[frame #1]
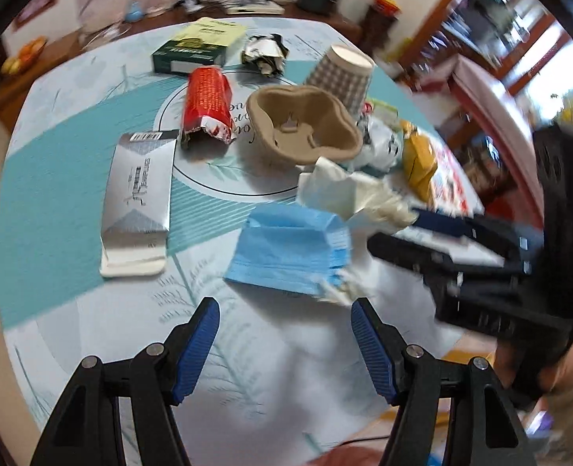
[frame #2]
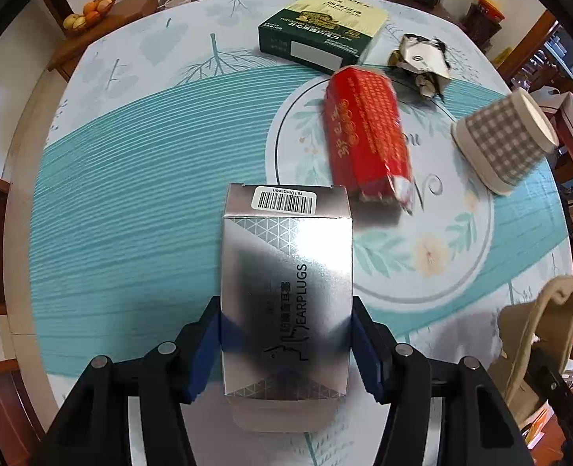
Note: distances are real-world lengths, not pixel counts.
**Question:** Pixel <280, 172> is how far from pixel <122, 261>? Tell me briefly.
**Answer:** The Euclidean distance from pixel <122, 261> to pixel <280, 172> measures 103mm.

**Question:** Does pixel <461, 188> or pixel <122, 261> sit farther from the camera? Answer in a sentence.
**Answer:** Of pixel <461, 188> and pixel <122, 261>, the one sitting further away is pixel <461, 188>.

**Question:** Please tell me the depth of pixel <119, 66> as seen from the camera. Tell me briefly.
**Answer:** Along the camera's viewing axis, pixel <119, 66> is 148mm out.

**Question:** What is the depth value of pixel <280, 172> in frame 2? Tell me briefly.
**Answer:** The camera is separated from pixel <280, 172> in frame 2 by 130mm.

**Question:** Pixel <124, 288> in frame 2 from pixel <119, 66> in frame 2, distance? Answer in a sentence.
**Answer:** Going straight from pixel <124, 288> in frame 2 to pixel <119, 66> in frame 2 covers 205mm.

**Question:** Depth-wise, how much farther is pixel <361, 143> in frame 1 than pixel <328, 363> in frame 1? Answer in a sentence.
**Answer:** The extra depth of pixel <361, 143> in frame 1 over pixel <328, 363> in frame 1 is 34mm.

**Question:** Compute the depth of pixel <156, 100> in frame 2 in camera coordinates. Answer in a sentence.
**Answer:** Seen from the camera, pixel <156, 100> in frame 2 lies at a depth of 139mm.

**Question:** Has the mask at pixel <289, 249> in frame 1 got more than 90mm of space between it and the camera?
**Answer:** yes

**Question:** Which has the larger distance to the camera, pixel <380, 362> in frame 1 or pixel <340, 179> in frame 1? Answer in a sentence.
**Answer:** Between pixel <380, 362> in frame 1 and pixel <340, 179> in frame 1, the object deeper in the scene is pixel <340, 179> in frame 1.

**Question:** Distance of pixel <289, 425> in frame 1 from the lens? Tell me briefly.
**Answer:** From the lens, pixel <289, 425> in frame 1 is about 146mm away.

